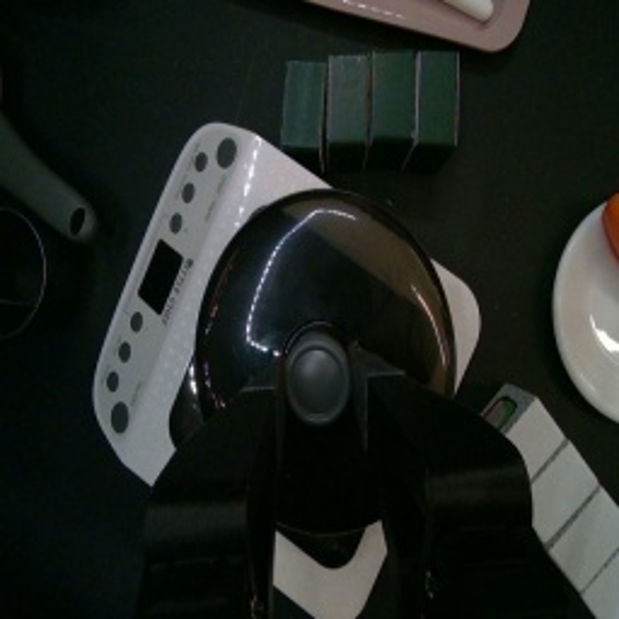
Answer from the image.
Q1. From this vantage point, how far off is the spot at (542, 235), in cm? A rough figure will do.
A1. The spot at (542, 235) sits about 23 centimetres away.

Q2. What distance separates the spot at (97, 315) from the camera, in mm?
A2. Its depth is about 261 millimetres.

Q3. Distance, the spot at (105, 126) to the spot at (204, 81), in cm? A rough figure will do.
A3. Close to 7 centimetres.

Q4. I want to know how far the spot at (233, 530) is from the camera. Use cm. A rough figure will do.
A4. I'd say 7 centimetres.

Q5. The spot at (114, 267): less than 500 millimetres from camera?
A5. yes

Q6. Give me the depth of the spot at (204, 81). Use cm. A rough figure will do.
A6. Depth: 25 centimetres.

